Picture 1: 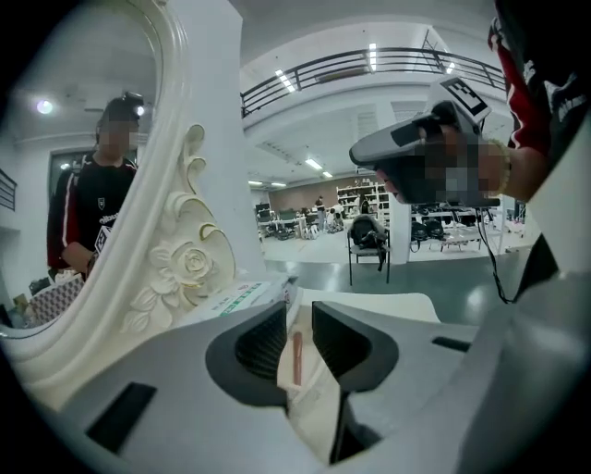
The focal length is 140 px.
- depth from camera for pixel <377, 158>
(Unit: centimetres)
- I'd say 13.1 cm.
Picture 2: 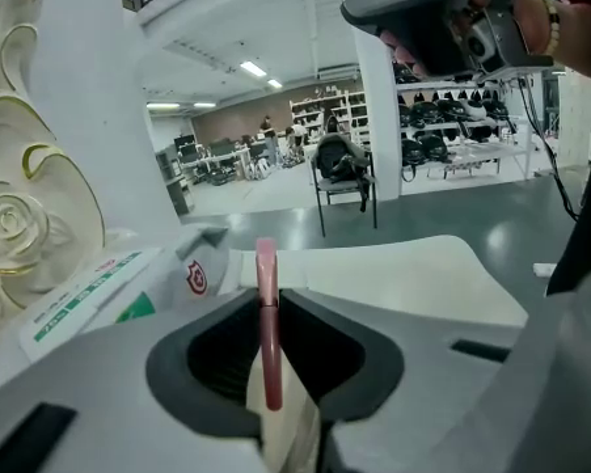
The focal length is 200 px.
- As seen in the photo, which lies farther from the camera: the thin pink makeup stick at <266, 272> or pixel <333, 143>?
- My answer is pixel <333, 143>.
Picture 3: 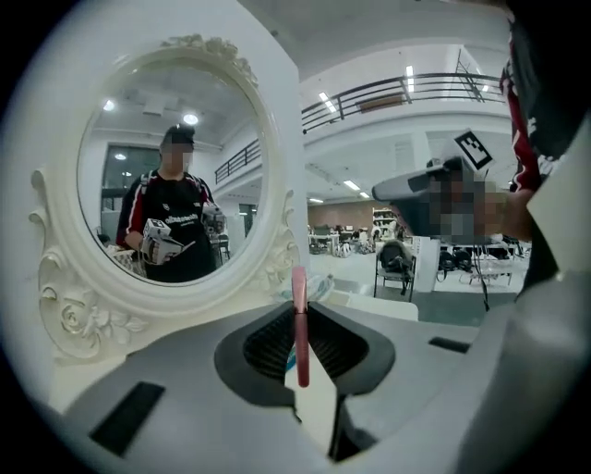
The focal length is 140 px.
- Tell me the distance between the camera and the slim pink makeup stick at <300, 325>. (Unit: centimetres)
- It's roughly 9.7 cm from the lens.
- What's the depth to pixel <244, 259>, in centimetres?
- Approximately 32.3 cm.
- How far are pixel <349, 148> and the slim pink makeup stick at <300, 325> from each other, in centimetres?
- Best guess: 293.4 cm.
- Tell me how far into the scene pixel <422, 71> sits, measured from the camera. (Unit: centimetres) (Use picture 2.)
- The camera is 13.3 cm from pixel <422, 71>.
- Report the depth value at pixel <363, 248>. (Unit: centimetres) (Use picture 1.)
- Around 148.5 cm.
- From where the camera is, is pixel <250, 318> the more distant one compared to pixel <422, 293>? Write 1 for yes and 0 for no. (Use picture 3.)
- 0
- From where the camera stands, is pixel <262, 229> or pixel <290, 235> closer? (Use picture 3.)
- Going with pixel <262, 229>.
